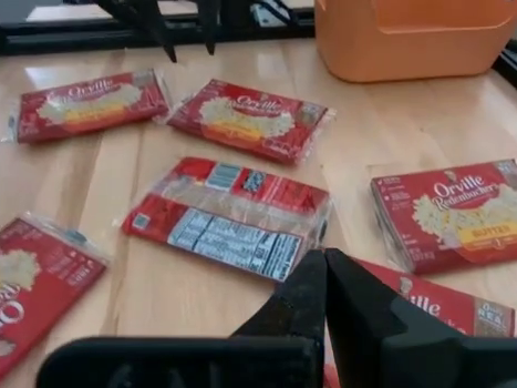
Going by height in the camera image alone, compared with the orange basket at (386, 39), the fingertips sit lower.
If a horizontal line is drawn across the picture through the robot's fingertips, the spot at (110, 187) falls above it.
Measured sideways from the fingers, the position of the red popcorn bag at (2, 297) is 21.4 cm left.
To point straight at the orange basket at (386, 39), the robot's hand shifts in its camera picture up.
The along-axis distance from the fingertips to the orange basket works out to 36.7 cm.
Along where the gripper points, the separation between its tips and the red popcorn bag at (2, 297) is 11.7 cm.
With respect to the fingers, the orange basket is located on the right.
